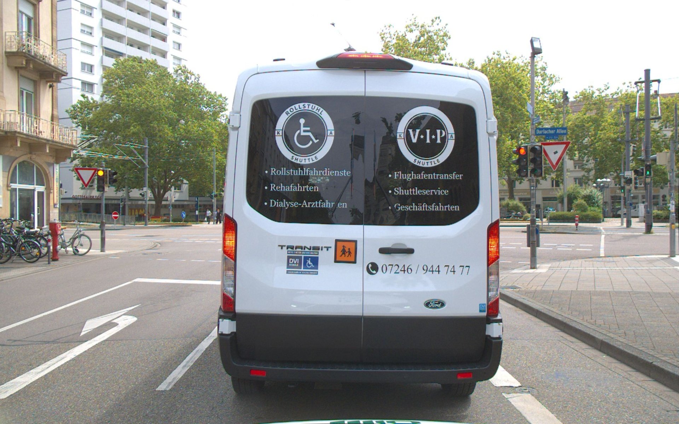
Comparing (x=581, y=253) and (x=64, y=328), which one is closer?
(x=64, y=328)

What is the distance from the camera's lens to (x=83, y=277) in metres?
14.1

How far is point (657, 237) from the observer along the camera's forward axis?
25.0 m

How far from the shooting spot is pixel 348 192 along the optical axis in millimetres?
3802

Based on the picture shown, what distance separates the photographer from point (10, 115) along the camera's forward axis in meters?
26.0

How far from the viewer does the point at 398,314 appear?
3735 mm

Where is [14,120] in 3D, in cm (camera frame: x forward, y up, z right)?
(2633, 388, -1524)

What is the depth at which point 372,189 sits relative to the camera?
3866mm

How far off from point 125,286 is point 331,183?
9694mm

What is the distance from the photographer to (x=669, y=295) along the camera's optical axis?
9057 mm

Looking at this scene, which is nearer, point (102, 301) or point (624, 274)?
point (102, 301)

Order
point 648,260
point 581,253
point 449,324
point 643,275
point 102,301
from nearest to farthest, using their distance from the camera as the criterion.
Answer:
point 449,324 < point 102,301 < point 643,275 < point 648,260 < point 581,253

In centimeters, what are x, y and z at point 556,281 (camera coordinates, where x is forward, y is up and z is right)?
(1132, -137, 419)

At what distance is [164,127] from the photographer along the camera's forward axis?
7178 cm

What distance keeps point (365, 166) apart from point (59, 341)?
5.14m

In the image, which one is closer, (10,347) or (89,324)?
(10,347)

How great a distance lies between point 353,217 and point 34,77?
29.4m

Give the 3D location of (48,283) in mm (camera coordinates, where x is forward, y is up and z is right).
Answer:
(13308, -1655, -6917)

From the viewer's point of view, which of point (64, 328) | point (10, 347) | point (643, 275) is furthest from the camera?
point (643, 275)

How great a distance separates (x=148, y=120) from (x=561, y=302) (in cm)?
7051

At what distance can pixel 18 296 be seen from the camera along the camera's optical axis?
11196 mm

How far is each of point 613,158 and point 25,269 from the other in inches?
3008

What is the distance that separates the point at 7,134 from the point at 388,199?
25.7m
